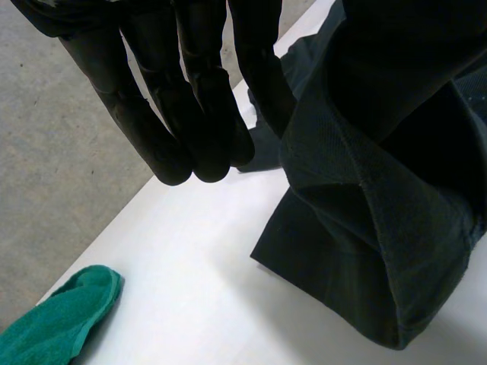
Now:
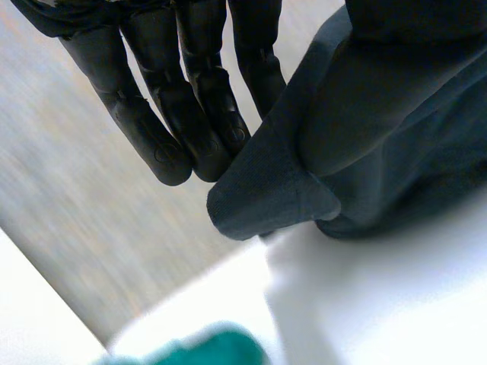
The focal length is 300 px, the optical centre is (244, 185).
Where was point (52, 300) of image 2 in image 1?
out of view
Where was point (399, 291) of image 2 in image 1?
[215, 196]
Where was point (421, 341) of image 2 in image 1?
[220, 225]
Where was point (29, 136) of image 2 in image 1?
out of view
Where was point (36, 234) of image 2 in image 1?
out of view
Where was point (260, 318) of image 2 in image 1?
[125, 256]
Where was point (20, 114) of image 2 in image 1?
out of view
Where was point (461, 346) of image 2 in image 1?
[241, 218]
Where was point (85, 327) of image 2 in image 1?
out of view
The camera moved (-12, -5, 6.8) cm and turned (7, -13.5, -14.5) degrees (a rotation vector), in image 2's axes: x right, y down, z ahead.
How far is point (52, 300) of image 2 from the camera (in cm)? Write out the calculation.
Same point in image 1: out of view, so can't triangulate
Estimated depth ≈ 54.0 cm
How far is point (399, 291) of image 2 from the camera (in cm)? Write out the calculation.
Same point in image 1: (215, 196)
Lens distortion: small
Corrected for the turn = (215, 196) rotated by (-7, 13.5, 14.5) degrees = (279, 234)
Disparity in x = 279 - 399 = -120 px
Pixels from centre = 279 - 244 = 35 px
Depth = (focal length × move right - pixels from centre × move ahead) / disparity = (300 × (-12) - 35 × 6.8) / (-120) = (-3600 - 238) / (-120) = -3838 / (-120) = 32.0 cm
